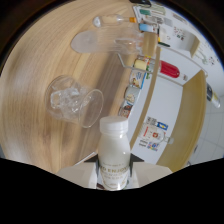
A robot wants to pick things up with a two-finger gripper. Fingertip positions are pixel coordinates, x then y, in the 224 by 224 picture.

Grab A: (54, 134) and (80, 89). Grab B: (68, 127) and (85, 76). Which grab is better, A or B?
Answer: B

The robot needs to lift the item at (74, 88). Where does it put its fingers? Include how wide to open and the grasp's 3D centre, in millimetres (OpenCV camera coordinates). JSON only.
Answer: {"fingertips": [[66, 127], [86, 78]], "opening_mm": 87, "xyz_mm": [-59, -16, 131]}

